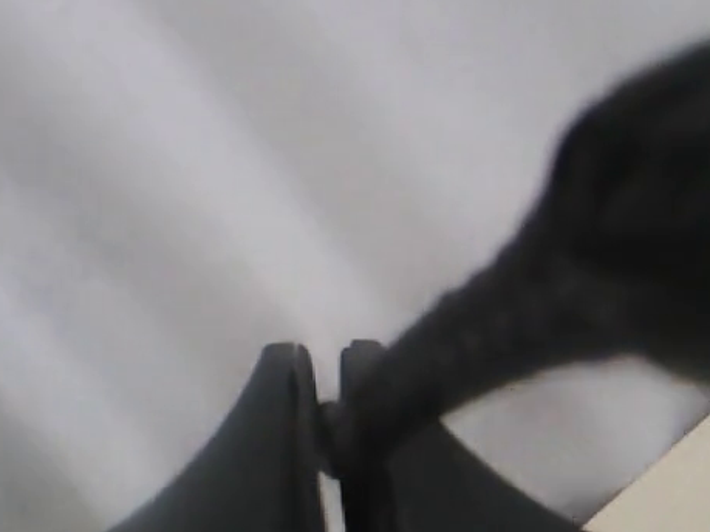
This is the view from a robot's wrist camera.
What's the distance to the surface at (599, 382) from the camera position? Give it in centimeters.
63.2 cm.
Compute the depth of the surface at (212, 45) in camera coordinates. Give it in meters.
0.519 m.
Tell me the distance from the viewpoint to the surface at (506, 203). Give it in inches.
23.3 in.
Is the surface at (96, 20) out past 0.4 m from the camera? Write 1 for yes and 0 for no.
1
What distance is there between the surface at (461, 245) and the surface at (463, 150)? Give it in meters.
0.072 m.
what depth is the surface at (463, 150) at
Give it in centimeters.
57.8 cm.
